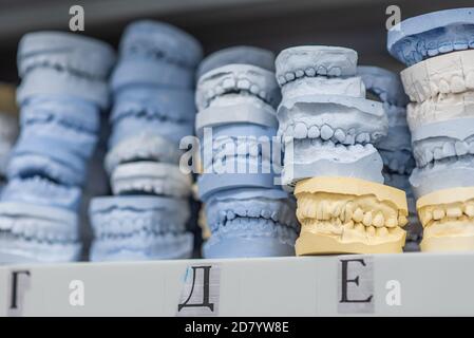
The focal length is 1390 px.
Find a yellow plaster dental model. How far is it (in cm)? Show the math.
Pixel: (349, 217)
Edges: (297, 212), (406, 221)
Apparent span = √((406 − 297)² + (221 − 212)²) = 109 px
Real span ≈ 6.7 cm
Depth = focal length × real span / apparent span = 1390 × 6.7 / 109 = 85.4 cm
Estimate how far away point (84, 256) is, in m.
1.04
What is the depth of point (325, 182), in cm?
84.5
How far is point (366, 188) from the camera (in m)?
0.85
